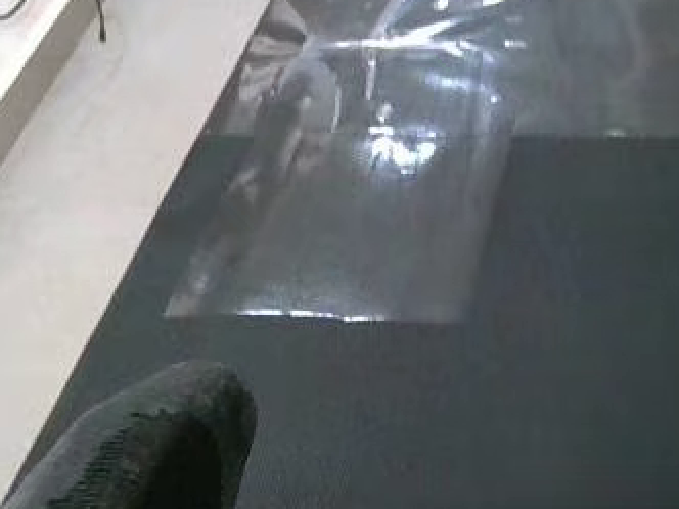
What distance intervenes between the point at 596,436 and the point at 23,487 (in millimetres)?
96

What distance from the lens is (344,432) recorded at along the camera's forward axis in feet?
0.51

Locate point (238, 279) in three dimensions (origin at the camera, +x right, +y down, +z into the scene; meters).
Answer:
(-0.023, 0.006, 0.196)

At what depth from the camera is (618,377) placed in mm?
146

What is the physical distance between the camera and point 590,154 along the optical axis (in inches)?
7.38

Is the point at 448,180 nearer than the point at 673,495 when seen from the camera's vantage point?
No

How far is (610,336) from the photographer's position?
153mm

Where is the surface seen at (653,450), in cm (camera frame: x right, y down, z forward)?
(5.2, 3.3, 13.2)

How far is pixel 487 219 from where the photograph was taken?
184 mm

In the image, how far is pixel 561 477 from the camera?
0.14 metres

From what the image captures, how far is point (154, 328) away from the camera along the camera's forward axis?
19.4 cm

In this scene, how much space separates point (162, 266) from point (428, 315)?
7.2 centimetres

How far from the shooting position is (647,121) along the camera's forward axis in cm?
18.9

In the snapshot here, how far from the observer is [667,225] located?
167mm

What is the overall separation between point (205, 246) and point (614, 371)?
10.4 cm

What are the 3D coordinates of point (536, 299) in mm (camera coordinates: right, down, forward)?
(40, 9, 164)

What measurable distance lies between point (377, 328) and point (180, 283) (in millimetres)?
54

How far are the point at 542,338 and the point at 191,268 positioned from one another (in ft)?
0.29

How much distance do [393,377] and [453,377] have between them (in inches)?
0.47
